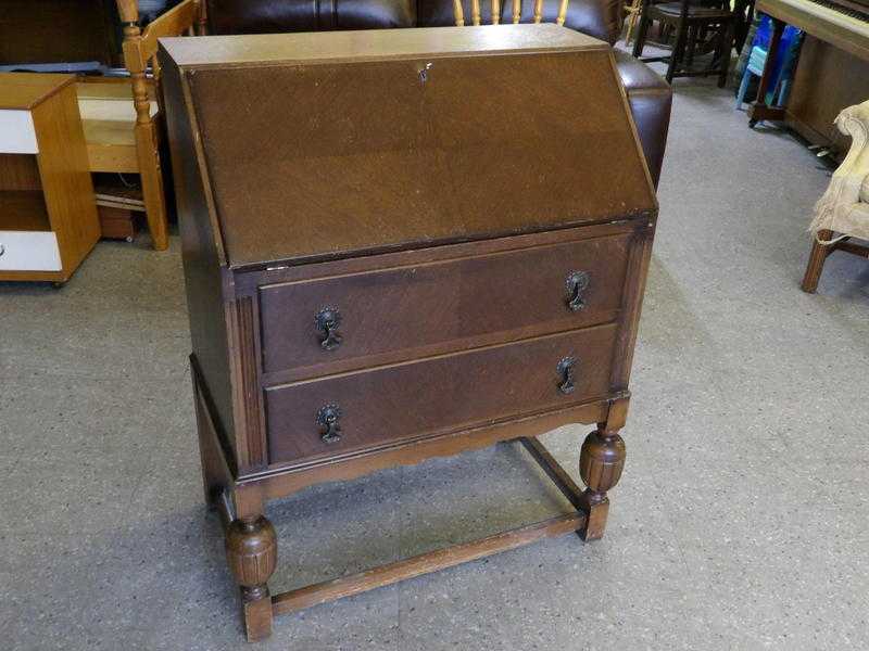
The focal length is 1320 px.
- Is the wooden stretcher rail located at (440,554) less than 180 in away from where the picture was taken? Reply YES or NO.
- YES
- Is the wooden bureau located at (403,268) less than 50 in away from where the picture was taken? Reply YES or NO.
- NO
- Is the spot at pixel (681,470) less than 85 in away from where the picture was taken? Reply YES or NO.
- NO
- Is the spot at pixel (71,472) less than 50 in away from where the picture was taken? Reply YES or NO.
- NO
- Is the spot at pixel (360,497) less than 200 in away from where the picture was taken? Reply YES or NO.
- YES
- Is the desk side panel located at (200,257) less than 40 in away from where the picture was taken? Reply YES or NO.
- NO
